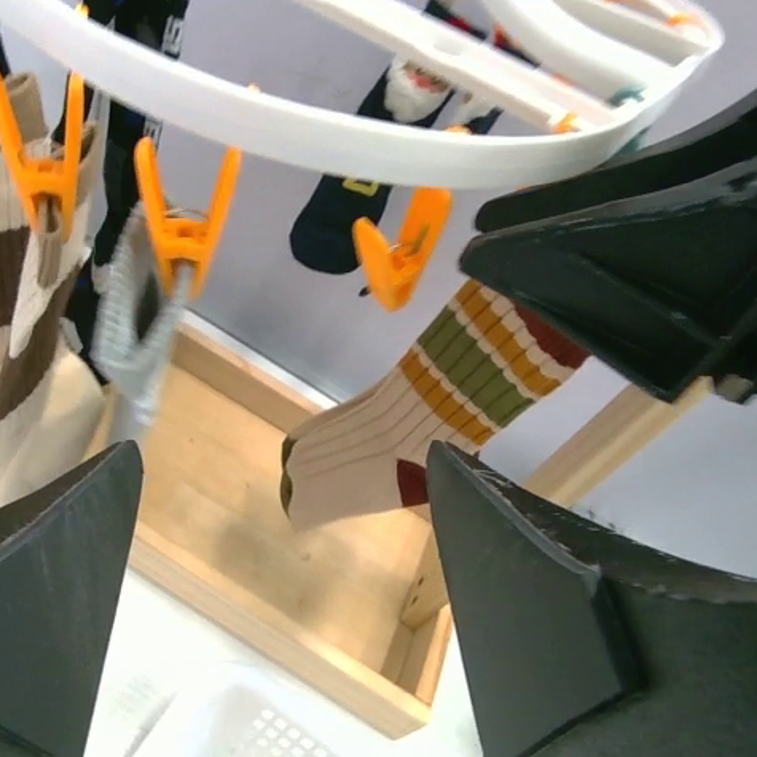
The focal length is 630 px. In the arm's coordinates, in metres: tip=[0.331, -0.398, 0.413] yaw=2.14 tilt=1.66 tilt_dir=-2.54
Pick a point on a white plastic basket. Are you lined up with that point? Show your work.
White plastic basket: pixel (233, 713)
Going straight down, the gripper lands: below the image
Offset right in the image ≈ 0.066 m
Offset up in the image ≈ 0.041 m
Image right, in the arm's axes = (cos(yaw), sin(yaw)) = (cos(2.14), sin(2.14)) = (-0.539, 0.842)
Image up, in the arm's axes = (-sin(yaw), cos(yaw)) = (-0.842, -0.539)
Move = offset right × image right + offset up × image up = 0.066 × (-0.539, 0.842) + 0.041 × (-0.842, -0.539) = (-0.070, 0.033) m
New position = tip + move = (0.331, -0.398) + (-0.070, 0.033) = (0.261, -0.365) m
Distance to move = √((-0.070)² + 0.033²) = 0.077 m
Lined up (within 0.02 m)? 0.077 ≥ 0.02, so no
